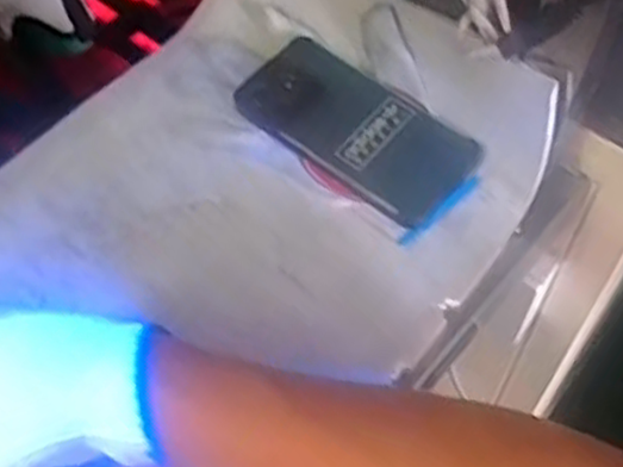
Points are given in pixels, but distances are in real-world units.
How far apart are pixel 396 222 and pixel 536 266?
19.6 centimetres

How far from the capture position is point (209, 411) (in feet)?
1.10

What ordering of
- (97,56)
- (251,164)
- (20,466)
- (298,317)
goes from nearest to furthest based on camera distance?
1. (20,466)
2. (298,317)
3. (251,164)
4. (97,56)

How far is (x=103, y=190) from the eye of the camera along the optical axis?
0.58 metres

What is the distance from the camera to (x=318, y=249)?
0.57m

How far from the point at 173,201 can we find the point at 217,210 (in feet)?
0.10

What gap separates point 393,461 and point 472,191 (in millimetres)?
274

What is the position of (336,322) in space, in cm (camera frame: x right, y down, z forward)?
(1.5, 5.5, 53.6)

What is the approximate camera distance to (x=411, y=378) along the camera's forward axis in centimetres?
51.7

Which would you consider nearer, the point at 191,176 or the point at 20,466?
the point at 20,466

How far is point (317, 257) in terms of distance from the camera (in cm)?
56.1

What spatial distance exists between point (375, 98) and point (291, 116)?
0.197ft

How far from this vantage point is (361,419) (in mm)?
353

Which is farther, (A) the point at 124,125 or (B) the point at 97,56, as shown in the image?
(B) the point at 97,56

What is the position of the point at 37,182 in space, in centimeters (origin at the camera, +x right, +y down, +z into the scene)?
(-18.1, -3.3, 58.3)

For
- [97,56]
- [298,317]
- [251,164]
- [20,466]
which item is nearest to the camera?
[20,466]

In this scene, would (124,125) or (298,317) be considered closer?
(298,317)

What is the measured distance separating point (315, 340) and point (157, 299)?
10.0 cm

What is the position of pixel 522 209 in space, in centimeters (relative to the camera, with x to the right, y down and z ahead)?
(14.0, -1.6, 57.3)

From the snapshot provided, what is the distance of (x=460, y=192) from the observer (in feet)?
1.91

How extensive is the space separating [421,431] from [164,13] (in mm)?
518

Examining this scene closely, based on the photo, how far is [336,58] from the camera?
63.1cm

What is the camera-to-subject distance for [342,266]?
55.8 centimetres
